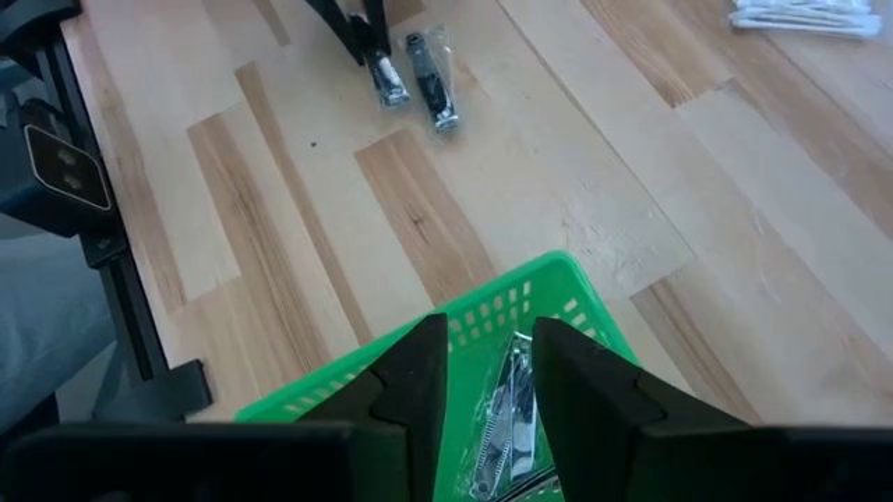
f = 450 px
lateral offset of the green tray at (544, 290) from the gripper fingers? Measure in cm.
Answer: 3.3 cm right
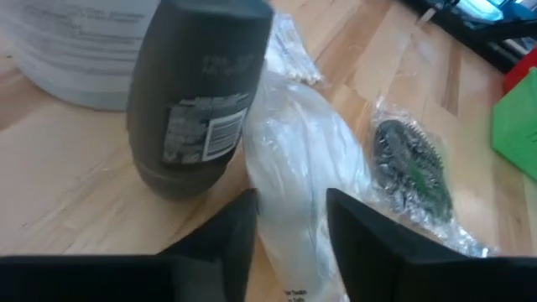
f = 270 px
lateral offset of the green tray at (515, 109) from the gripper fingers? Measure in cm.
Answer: 26.0 cm right
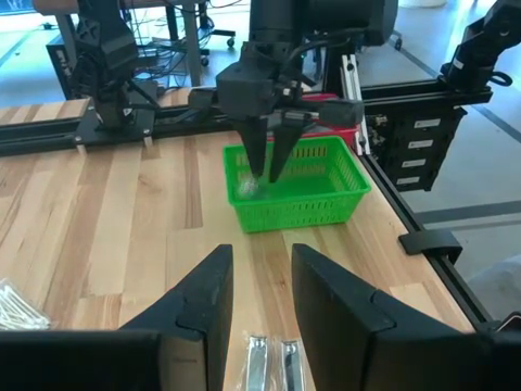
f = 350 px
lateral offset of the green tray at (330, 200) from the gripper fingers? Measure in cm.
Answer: 9.2 cm right
